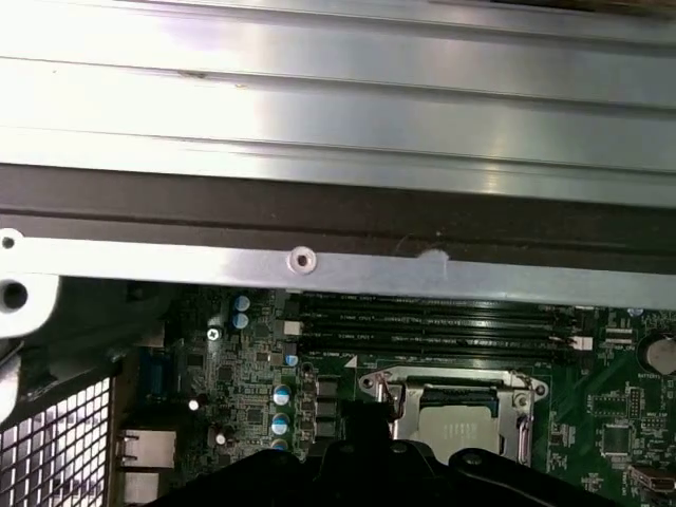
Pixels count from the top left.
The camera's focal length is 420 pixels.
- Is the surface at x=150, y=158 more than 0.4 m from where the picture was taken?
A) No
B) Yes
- A)
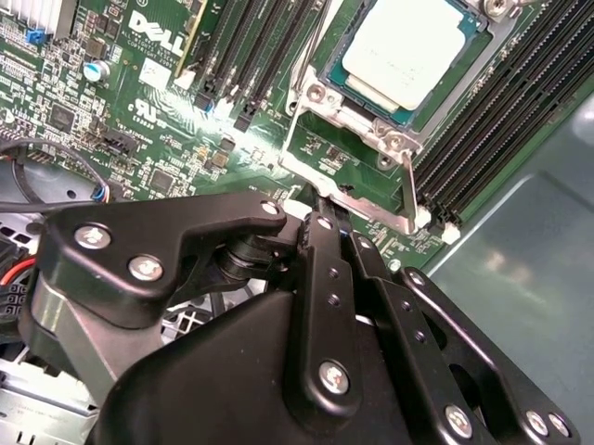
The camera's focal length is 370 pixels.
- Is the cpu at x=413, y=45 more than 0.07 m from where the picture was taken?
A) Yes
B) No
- A)
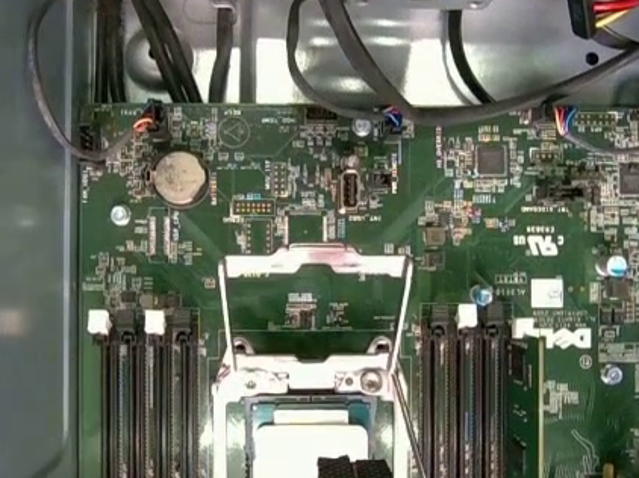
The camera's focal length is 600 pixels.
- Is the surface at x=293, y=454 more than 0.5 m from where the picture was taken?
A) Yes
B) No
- B)
